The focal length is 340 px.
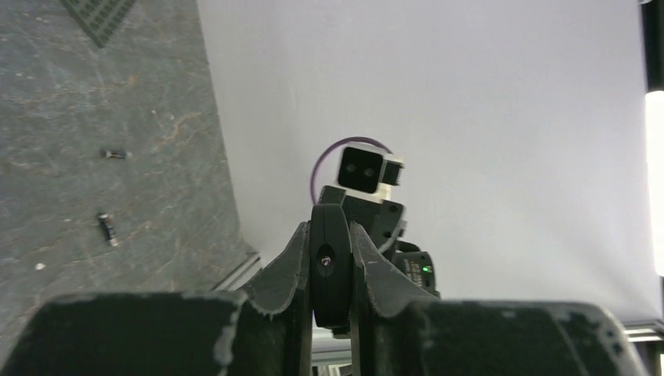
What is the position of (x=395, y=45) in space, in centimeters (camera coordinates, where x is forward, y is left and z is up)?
(75.8, -13.0, 32.3)

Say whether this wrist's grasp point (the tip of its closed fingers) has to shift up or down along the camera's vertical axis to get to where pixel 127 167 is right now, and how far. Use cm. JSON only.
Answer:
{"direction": "up", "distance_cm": 4.9}

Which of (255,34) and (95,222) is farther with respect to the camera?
(255,34)

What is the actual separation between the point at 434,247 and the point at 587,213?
35.1 cm

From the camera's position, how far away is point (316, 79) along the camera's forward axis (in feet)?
2.588

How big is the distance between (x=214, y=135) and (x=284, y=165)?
0.579 feet

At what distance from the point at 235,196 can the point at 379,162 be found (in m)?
0.554

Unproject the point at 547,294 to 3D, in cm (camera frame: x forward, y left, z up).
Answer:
(79.5, -50.1, -25.2)

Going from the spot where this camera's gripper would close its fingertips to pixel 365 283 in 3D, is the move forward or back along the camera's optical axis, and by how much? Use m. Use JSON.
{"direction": "back", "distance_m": 0.066}

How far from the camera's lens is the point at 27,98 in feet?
1.118

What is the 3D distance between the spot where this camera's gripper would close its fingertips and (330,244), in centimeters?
4.2

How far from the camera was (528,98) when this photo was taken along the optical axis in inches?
29.15

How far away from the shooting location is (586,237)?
30.18 inches

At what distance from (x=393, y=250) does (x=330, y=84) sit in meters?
0.584

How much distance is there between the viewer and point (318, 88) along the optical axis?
2.596ft

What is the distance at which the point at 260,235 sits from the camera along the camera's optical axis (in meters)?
0.858

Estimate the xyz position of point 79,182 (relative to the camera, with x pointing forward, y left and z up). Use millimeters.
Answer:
(386, 298, 6)

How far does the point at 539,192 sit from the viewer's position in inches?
30.11

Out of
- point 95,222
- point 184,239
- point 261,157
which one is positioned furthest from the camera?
point 261,157

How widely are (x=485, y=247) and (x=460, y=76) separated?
402 millimetres

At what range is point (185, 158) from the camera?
1.995ft

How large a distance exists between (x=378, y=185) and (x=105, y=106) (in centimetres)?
37.8

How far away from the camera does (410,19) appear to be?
74.7 centimetres

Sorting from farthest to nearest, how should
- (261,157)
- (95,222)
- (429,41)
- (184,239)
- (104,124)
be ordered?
(261,157) → (429,41) → (184,239) → (104,124) → (95,222)

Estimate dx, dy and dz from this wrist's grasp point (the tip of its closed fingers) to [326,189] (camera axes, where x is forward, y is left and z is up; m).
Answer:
(0.149, 0.007, 0.019)

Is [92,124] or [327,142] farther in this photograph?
[327,142]

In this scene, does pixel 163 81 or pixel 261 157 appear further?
pixel 261 157
